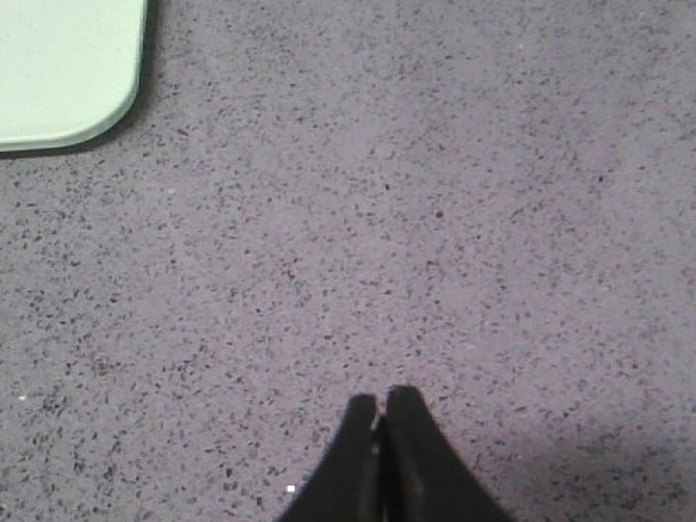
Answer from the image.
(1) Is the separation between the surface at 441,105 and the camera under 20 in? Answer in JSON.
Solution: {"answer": true}
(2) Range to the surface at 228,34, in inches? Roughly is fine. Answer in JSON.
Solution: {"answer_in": 14}
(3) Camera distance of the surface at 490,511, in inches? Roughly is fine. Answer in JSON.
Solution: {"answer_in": 3}
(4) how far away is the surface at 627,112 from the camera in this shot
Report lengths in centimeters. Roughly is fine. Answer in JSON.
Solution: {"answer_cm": 32}
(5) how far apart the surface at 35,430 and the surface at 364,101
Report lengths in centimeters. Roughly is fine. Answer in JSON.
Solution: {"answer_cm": 19}
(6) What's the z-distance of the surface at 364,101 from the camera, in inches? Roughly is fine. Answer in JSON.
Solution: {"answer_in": 13}
